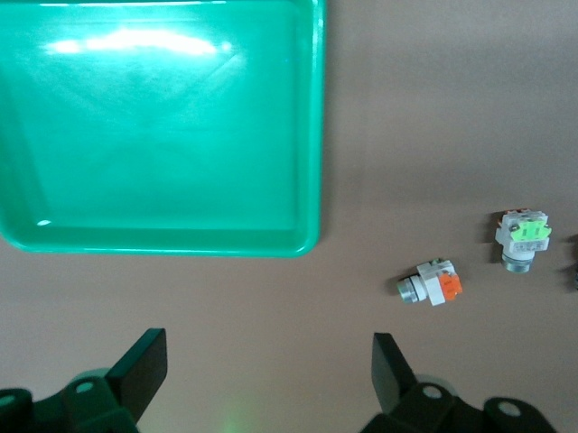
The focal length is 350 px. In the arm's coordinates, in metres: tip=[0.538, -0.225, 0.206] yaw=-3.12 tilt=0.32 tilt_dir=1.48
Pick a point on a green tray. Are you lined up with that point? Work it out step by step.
Green tray: pixel (161, 121)
Going straight down, the gripper lands at: (288, 199)
Offset right in the image: about -0.118 m
Offset up in the image: about 0.081 m
Image right, in the arm's axes = (cos(yaw), sin(yaw)) = (cos(-3.12), sin(-3.12)) = (-1.000, -0.022)
Image up, in the arm's axes = (-sin(yaw), cos(yaw)) = (0.022, -1.000)
Move = offset right * image right + offset up * image up = -0.118 * (-1.000, -0.022) + 0.081 * (0.022, -1.000) = (0.120, -0.078) m
New position = tip + move = (0.538, -0.225) + (0.120, -0.078) = (0.658, -0.303) m
Length of the move = sqrt(0.120^2 + (-0.078)^2) = 0.143 m
Lined up (within 0.02 m)? 0.143 >= 0.02, so no
